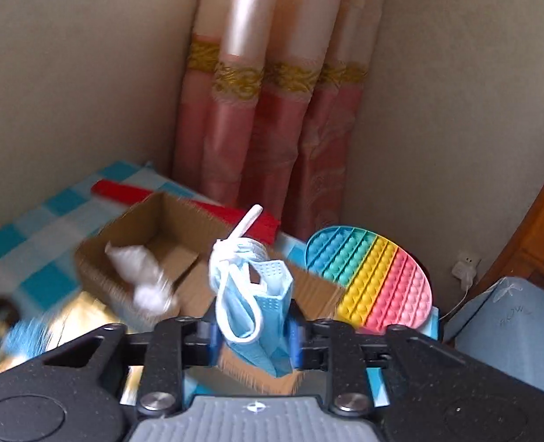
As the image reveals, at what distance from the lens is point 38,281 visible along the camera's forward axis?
11.50 inches

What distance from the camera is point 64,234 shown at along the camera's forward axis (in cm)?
35.8

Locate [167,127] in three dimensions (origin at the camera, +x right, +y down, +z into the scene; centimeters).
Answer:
(-20.7, -18.7, 61.4)

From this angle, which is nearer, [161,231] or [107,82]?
[161,231]

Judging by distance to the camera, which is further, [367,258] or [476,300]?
[476,300]

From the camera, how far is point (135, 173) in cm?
50.0

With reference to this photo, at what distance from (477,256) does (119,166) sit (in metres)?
1.145

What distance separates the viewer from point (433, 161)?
0.959 metres

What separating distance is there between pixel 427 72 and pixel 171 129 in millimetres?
757

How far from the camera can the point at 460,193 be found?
96.2 cm

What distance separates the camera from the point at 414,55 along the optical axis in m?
0.839

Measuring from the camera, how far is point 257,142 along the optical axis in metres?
0.588

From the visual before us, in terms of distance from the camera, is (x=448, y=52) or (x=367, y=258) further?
(x=448, y=52)

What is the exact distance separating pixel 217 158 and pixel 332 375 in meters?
0.491

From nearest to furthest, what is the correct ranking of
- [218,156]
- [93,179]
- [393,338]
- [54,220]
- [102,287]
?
[393,338]
[102,287]
[54,220]
[93,179]
[218,156]

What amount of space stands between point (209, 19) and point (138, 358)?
0.570 m

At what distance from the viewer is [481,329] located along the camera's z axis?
2.546 ft

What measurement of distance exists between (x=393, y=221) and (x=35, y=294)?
1069 mm

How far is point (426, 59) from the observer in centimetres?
82.8

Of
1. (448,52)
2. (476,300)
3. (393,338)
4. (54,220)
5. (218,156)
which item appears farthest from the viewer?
(476,300)

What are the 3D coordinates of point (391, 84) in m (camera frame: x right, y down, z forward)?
(0.370, -0.421, 0.905)

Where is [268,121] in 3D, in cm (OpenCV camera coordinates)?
(-0.6, -17.8, 57.0)

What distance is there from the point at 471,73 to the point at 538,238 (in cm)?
52.3
